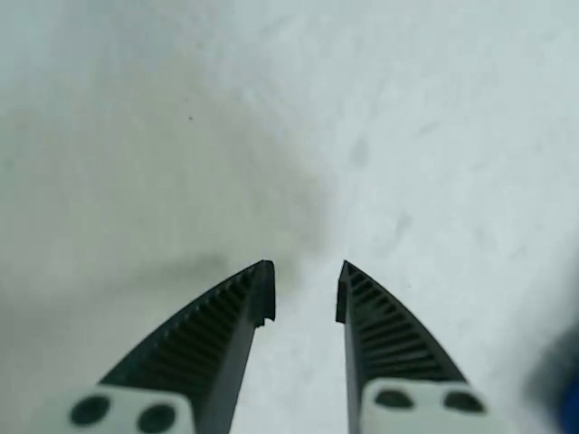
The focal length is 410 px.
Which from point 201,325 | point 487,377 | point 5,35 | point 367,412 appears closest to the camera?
point 367,412

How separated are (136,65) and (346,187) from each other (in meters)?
0.079

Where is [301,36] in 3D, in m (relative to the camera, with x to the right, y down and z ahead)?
(0.001, -0.061, 0.137)

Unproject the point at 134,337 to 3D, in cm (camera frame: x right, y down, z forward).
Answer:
(-5.3, 3.9, 13.2)

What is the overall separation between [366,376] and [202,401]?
0.034 meters

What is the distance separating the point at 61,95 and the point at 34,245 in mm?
47

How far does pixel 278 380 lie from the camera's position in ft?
0.457

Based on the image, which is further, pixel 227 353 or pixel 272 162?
pixel 272 162

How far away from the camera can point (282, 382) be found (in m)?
0.139

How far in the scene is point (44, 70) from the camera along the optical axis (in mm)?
126

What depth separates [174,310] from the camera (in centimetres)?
13.4

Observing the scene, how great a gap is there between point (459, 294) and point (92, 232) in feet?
0.415

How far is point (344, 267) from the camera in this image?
12.8cm

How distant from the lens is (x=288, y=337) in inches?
5.48

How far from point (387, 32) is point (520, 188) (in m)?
0.074

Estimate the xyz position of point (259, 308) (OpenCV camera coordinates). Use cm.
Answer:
(-1.2, 2.7, 12.0)

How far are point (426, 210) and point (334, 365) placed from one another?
0.064 metres

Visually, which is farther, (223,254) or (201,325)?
(223,254)

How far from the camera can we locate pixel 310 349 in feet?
0.461

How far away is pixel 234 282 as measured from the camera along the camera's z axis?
0.117 m

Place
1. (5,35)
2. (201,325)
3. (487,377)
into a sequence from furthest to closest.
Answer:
(487,377), (5,35), (201,325)

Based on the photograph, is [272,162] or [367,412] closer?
[367,412]

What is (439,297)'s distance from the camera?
0.483 feet
